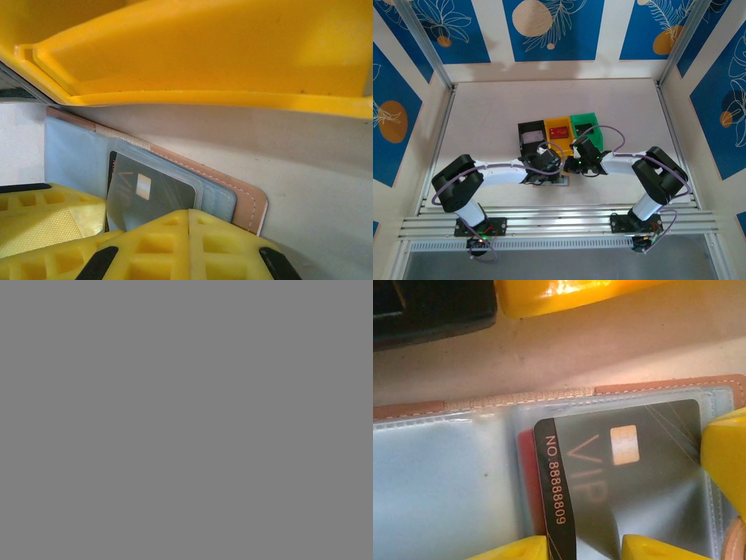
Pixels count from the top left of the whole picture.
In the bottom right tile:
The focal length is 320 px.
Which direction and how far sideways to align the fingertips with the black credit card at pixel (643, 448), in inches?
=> Right by 0.7in
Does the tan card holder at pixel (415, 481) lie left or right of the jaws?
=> Left
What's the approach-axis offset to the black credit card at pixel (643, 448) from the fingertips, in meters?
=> ~0.016m
